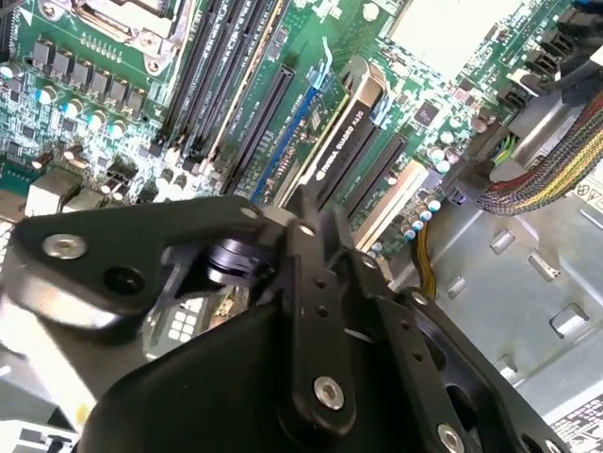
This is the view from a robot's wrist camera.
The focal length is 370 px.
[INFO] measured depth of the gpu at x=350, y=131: 0.159m.
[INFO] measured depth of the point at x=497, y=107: 0.226m.
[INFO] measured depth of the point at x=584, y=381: 0.145m.
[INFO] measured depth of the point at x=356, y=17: 0.199m.
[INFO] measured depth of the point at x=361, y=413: 0.070m.
